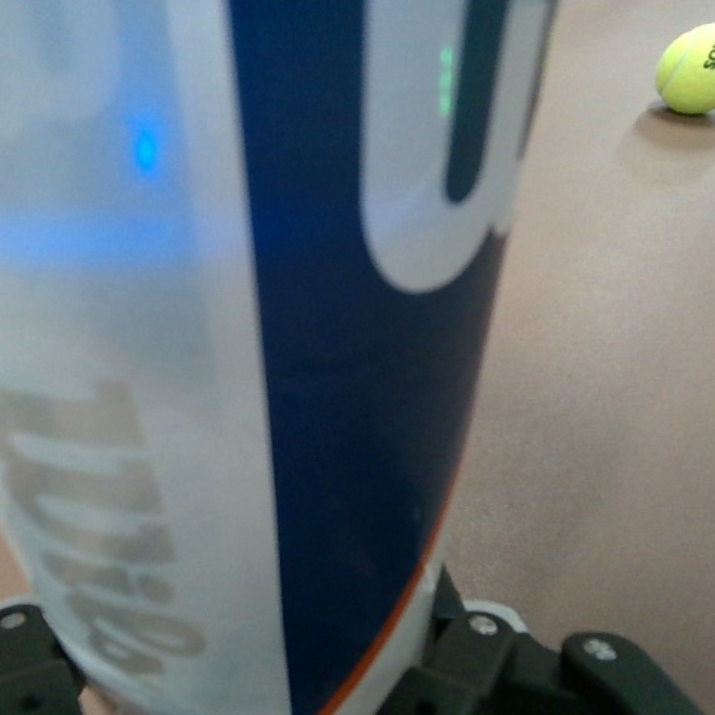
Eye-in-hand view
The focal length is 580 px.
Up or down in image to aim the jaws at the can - Up.
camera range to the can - 6.0 centimetres.
